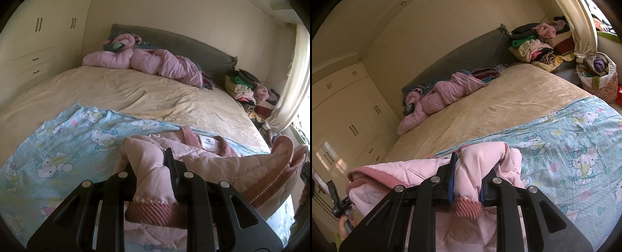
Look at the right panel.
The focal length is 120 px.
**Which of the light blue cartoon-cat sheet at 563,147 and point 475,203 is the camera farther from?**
The light blue cartoon-cat sheet at 563,147

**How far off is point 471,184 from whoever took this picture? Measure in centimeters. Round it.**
~8 centimeters

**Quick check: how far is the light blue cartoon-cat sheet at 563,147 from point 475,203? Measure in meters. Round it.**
~0.32 meters

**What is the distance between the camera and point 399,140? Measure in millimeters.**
~1426 millimeters

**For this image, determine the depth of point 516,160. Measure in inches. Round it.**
~11 inches

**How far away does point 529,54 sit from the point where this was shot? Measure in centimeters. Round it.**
~100 centimeters

